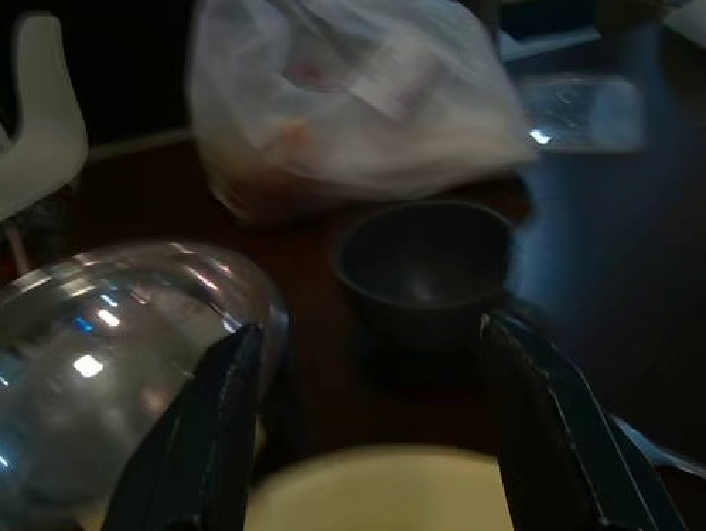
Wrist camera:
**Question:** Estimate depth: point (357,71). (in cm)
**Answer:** Close to 42 cm.

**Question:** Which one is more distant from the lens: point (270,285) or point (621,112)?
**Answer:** The more distant is point (621,112).

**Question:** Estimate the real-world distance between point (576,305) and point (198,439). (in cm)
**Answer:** That's roughly 29 cm.

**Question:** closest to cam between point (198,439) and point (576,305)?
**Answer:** The closer one is point (198,439).

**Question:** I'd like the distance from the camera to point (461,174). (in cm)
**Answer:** 43 cm or so.

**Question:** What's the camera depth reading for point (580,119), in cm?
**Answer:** I'd estimate 52 cm.

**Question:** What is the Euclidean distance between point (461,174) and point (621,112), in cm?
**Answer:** 19 cm or so.

